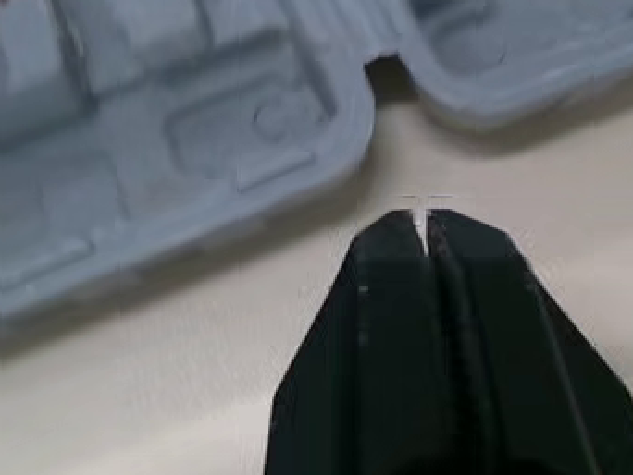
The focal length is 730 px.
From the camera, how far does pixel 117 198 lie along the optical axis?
0.135 m

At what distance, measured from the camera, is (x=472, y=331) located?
0.069 metres

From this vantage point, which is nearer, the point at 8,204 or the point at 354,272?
the point at 354,272

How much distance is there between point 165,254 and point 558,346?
74mm

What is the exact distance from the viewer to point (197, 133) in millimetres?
137

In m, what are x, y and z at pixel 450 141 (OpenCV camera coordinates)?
(0.026, -0.019, 0.140)

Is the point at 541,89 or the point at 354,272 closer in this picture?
the point at 354,272

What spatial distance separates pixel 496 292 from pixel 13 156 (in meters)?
0.105

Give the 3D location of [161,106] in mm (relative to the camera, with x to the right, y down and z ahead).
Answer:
(-30, -25, 137)

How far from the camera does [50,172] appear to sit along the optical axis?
0.138 meters

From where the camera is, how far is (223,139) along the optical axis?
0.136 m

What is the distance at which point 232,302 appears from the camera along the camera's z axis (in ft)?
0.444

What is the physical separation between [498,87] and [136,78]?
0.067 meters

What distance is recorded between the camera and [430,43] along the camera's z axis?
0.137 meters

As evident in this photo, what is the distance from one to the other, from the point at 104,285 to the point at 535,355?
87mm

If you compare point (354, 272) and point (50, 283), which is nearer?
point (354, 272)

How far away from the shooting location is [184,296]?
137mm

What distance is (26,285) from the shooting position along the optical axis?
122mm

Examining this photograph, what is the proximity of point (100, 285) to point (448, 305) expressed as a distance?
7.5cm

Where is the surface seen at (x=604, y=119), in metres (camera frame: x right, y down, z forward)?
(0.056, -0.023, 0.136)

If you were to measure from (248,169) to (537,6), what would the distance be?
6.7cm
